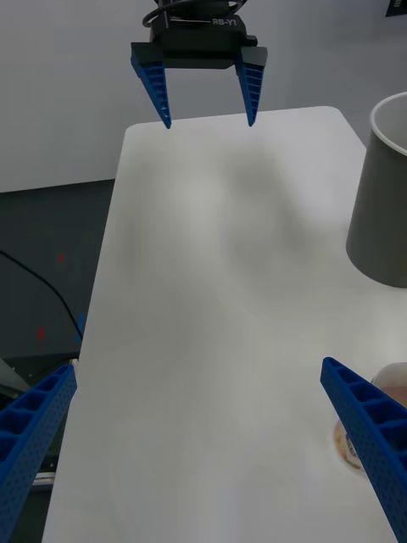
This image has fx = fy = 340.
larger camera distance point (x=213, y=91) or point (x=167, y=386): point (x=213, y=91)
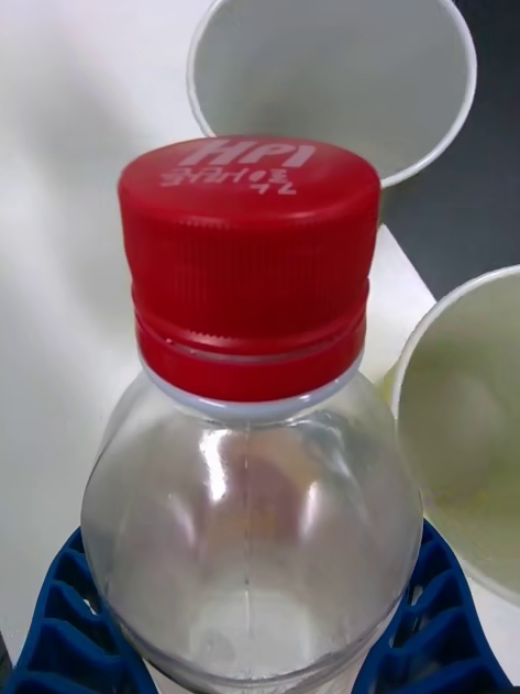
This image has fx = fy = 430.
larger camera distance point (x=239, y=42) or point (x=185, y=112): point (x=185, y=112)
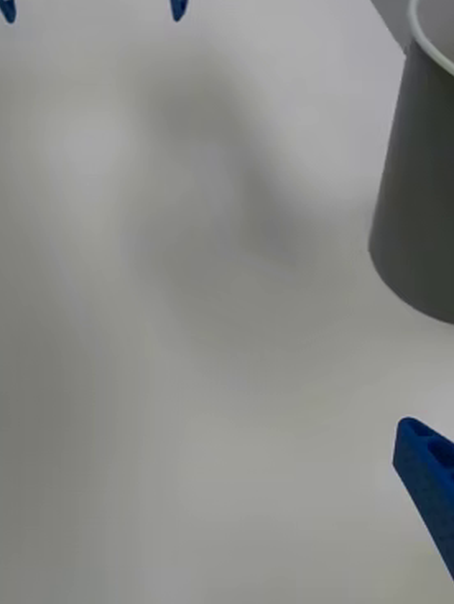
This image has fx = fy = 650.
larger camera distance point (x=222, y=37) or point (x=354, y=167): point (x=222, y=37)
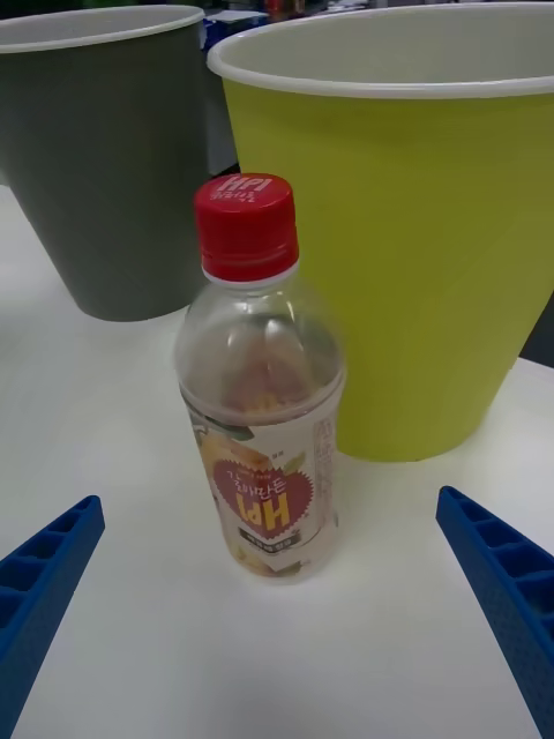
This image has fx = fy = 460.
larger camera distance point (x=425, y=273) or point (x=438, y=373): point (x=438, y=373)
